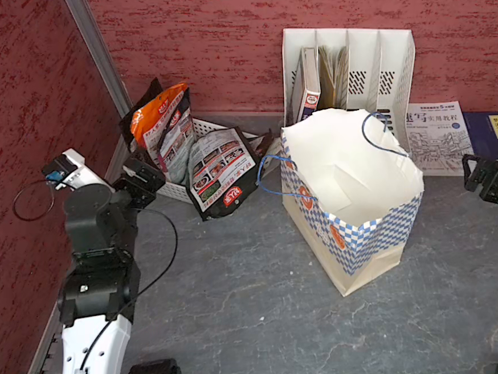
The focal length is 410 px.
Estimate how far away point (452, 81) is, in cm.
118.9
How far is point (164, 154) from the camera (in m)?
0.95
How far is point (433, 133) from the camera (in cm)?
117.6
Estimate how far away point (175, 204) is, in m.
1.03
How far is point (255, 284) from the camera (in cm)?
90.8
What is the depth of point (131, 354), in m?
0.82
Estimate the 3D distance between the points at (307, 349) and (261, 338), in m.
0.10
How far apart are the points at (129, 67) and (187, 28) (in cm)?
22.1
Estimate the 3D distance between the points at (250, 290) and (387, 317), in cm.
29.8
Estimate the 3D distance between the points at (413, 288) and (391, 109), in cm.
54.6
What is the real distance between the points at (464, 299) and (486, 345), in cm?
9.5
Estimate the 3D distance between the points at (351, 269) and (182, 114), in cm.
52.1
